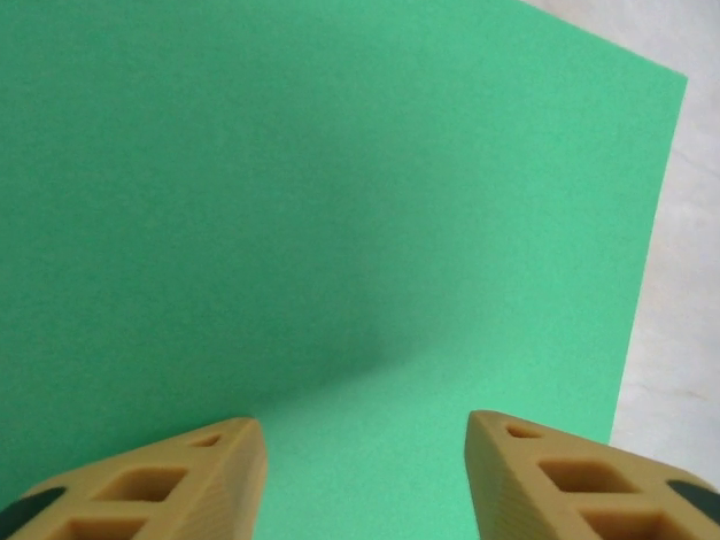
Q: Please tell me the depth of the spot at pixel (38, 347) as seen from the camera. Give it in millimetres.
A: Approx. 72 millimetres.
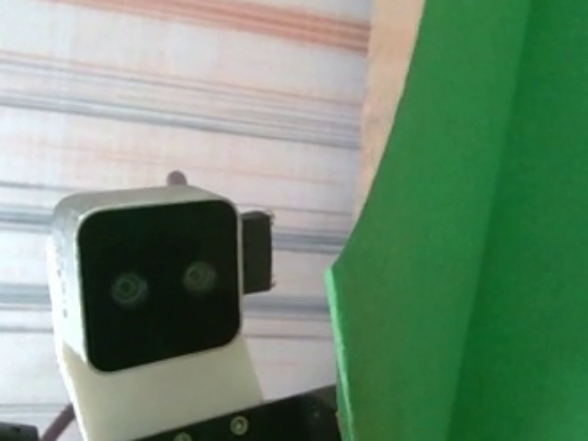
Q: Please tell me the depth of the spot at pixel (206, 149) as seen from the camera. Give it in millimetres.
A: Approx. 723 millimetres.
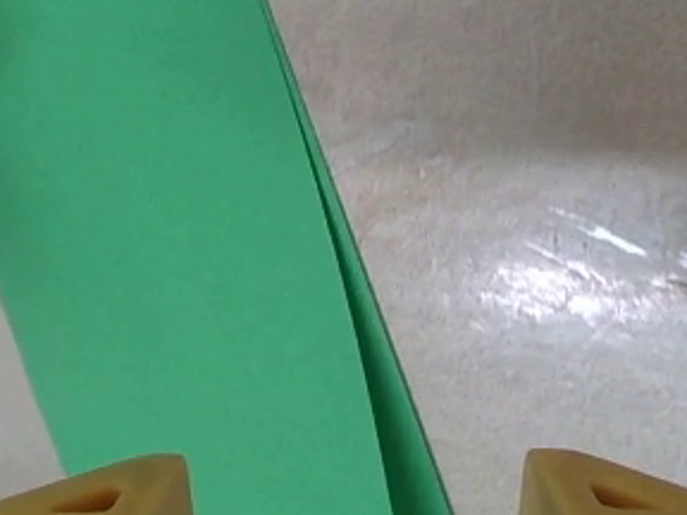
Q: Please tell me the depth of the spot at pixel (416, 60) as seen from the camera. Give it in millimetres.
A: Approx. 113 millimetres.
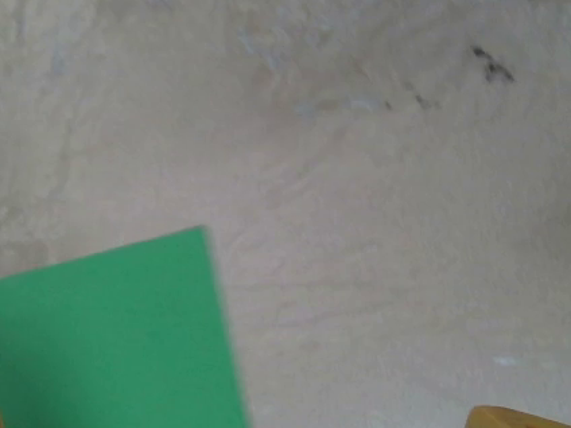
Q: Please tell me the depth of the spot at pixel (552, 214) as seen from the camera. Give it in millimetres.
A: Approx. 130 millimetres.
